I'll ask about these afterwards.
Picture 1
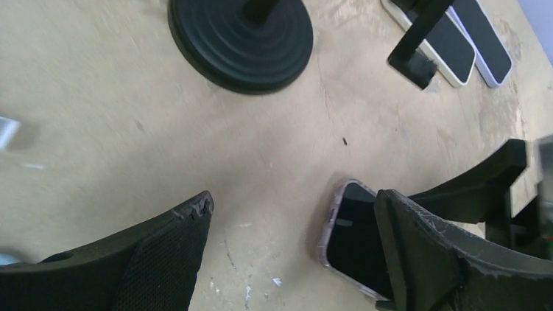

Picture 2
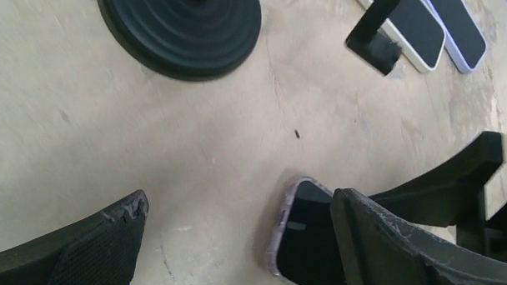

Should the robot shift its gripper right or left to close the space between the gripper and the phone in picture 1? right
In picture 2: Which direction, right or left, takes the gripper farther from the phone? left
